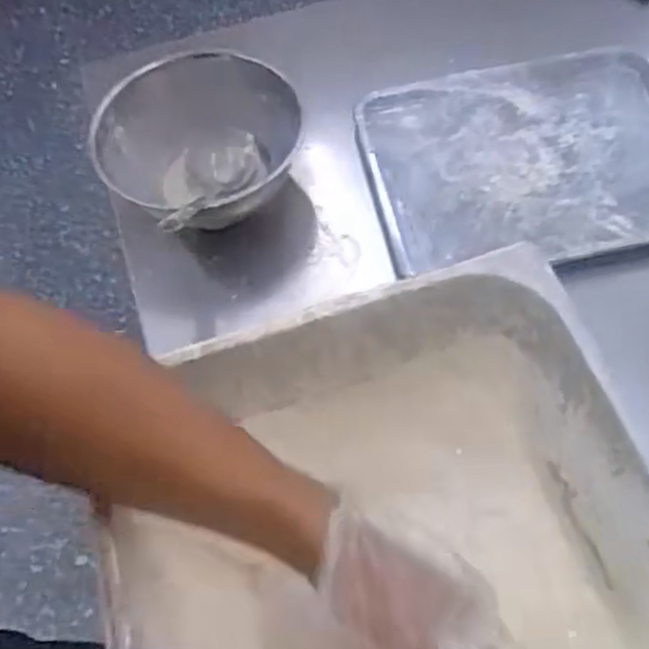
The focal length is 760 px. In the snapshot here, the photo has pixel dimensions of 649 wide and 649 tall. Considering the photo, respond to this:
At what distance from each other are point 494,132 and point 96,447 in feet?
1.64

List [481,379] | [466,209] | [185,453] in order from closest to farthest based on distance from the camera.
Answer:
[185,453]
[481,379]
[466,209]

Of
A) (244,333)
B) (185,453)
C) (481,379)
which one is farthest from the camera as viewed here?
(481,379)

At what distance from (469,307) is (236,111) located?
0.34 metres

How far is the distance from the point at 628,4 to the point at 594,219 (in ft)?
1.31

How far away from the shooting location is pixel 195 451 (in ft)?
1.34

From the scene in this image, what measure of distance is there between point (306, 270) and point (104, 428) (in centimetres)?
32.8

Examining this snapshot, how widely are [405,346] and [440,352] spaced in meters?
0.03

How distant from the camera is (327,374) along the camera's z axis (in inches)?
22.30

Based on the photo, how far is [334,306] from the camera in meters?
0.50

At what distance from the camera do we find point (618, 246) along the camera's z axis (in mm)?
660

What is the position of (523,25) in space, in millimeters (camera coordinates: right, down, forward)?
(264, -397, 970)

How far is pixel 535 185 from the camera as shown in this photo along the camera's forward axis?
0.69m

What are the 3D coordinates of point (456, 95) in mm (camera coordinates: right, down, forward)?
(134, -233, 752)

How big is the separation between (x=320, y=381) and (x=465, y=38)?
617mm

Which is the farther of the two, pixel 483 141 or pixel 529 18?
pixel 529 18

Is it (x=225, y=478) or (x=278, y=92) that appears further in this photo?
(x=278, y=92)

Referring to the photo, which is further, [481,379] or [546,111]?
[546,111]

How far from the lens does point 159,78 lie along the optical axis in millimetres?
720

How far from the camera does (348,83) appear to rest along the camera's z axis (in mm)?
1008

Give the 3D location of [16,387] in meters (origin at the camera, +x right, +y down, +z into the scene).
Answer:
(-0.151, 0.031, 0.386)

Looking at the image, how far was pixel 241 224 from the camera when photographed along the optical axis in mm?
689

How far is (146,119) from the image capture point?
0.72 meters
